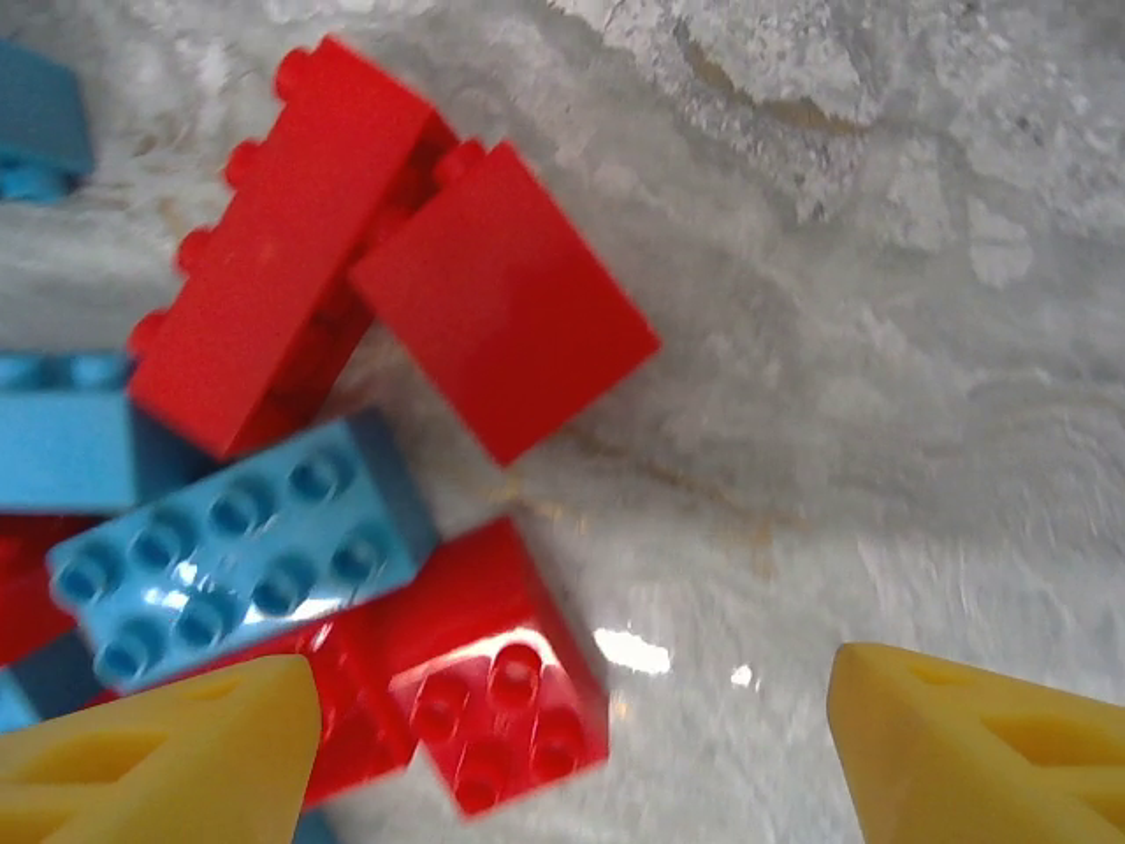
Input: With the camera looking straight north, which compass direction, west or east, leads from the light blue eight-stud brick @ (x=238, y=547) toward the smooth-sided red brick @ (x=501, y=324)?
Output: east
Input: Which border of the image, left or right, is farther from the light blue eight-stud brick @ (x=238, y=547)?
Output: right
